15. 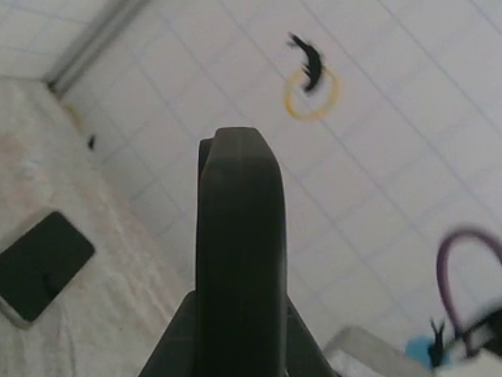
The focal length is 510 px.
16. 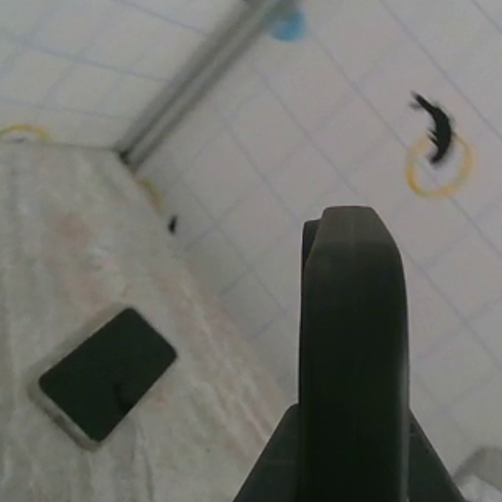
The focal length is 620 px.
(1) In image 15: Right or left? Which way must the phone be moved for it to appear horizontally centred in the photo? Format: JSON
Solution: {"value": "right"}
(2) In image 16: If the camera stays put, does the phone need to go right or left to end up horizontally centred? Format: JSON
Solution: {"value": "right"}
